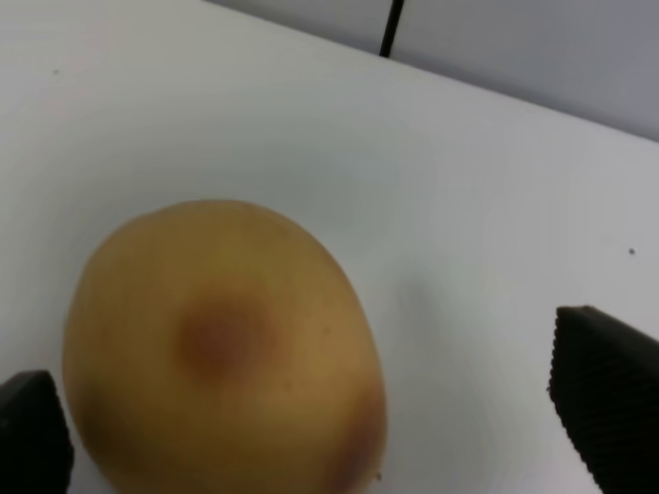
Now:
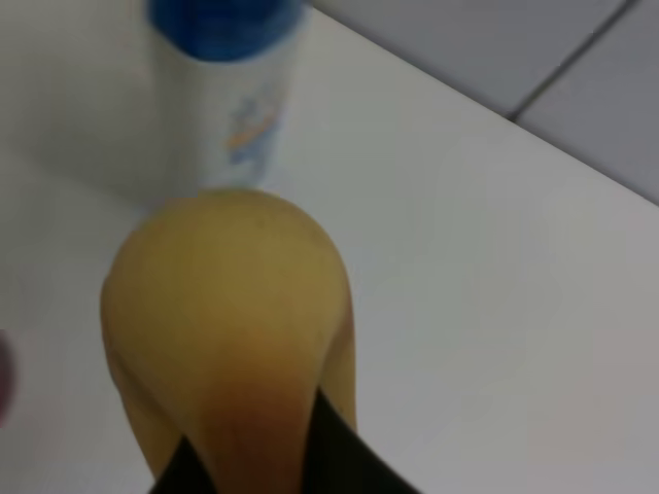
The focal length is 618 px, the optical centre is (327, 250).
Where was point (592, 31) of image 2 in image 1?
out of view
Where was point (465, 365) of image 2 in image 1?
out of view
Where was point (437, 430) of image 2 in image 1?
out of view
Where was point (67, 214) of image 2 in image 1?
out of view
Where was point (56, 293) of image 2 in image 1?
out of view
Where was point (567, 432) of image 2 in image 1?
out of view
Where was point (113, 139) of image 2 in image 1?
out of view
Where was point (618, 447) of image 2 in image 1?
out of view
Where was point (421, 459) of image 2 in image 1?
out of view
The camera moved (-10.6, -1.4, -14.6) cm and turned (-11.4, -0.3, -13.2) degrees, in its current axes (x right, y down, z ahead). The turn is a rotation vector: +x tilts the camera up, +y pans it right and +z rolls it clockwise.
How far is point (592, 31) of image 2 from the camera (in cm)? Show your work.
In image 1: out of view, so can't triangulate
Depth by eye: about 28.8 cm
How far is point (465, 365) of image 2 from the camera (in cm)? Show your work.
In image 1: out of view, so can't triangulate
Depth by eye: about 30.5 cm
